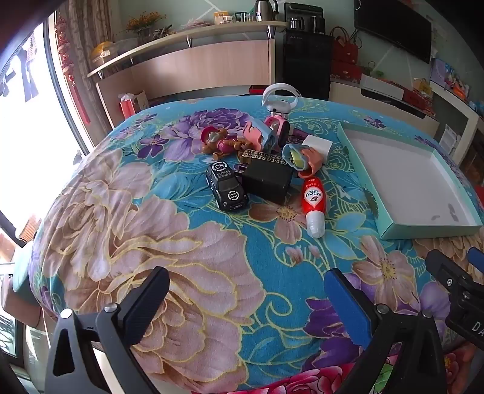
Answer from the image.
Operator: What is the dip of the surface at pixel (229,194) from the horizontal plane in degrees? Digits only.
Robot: 13
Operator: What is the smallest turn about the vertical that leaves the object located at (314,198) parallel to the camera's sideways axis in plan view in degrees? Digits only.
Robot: 86
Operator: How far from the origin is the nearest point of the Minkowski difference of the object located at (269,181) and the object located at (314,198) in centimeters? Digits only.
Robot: 1.6
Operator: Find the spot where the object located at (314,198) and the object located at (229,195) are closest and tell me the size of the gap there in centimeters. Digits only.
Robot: 5.9
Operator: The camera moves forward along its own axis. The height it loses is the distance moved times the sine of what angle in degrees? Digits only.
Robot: 48
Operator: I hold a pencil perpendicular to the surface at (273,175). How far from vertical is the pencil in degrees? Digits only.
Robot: 1
